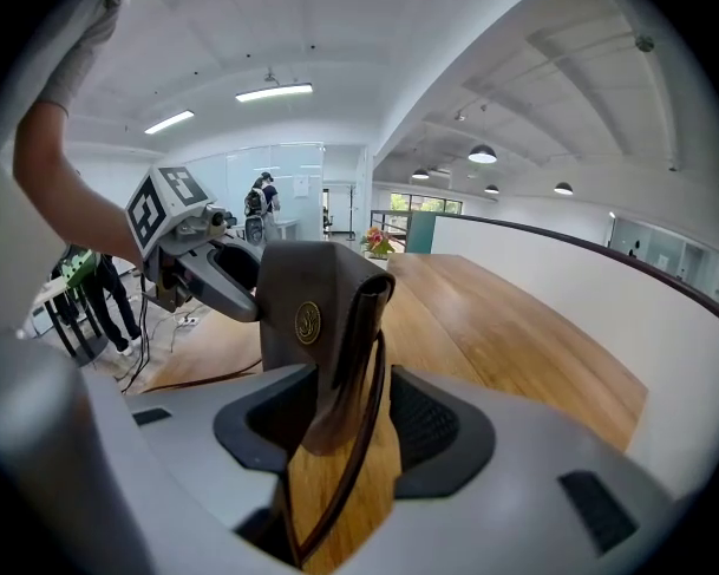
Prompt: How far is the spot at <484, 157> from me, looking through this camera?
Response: about 2.27m

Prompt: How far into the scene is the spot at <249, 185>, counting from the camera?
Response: about 3.12m

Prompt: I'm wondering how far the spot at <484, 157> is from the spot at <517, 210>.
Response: about 3.76m

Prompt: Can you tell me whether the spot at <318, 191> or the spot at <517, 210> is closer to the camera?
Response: the spot at <318, 191>

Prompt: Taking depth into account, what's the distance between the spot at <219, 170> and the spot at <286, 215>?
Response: about 1.91m

